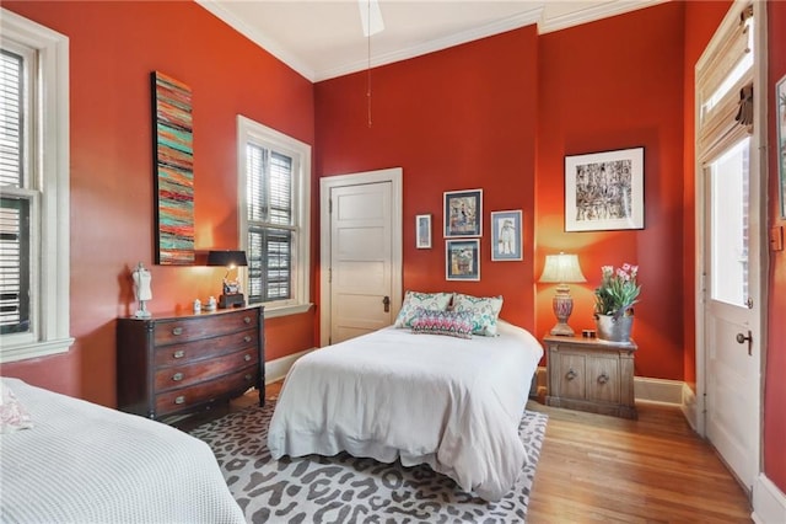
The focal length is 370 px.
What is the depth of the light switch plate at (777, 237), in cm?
170.9
